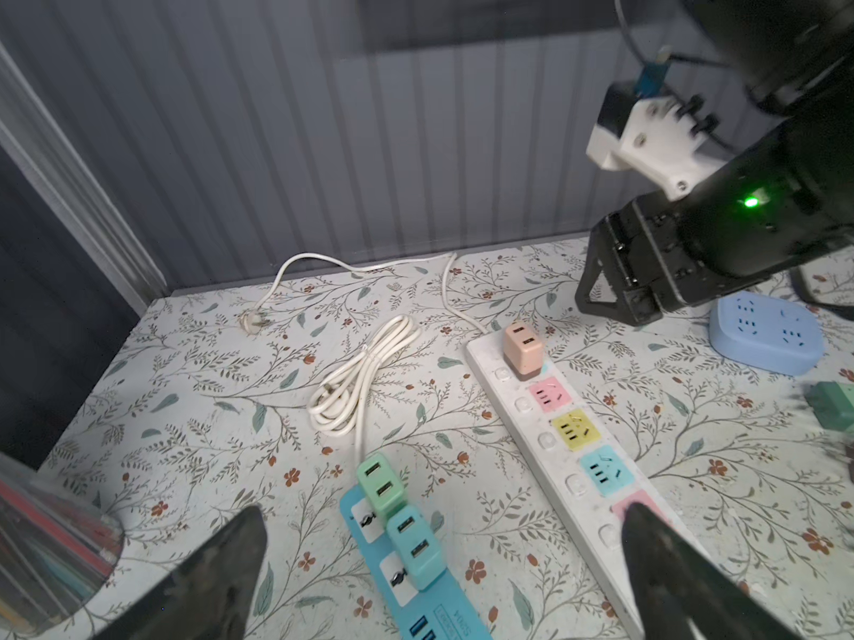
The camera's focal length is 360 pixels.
Which should be considered farther from the gripper's fingertips, the blue power strip located at (437, 614) or the white power strip located at (590, 478)?
The white power strip.
If the gripper's fingertips can travel only 0.08 m, is the blue cube socket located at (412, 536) out of reach?
Yes.
